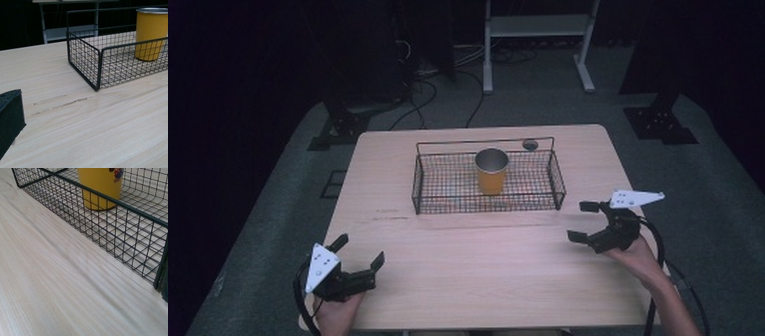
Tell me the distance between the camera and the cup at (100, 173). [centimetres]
The depth is 25.4 cm.

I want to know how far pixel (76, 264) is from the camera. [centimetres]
I'd estimate 22.6 cm.

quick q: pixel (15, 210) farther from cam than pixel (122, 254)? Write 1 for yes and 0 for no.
1

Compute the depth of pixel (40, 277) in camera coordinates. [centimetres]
Roughly 21.4 cm.

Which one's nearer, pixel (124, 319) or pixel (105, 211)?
Pixel (124, 319) is closer to the camera.

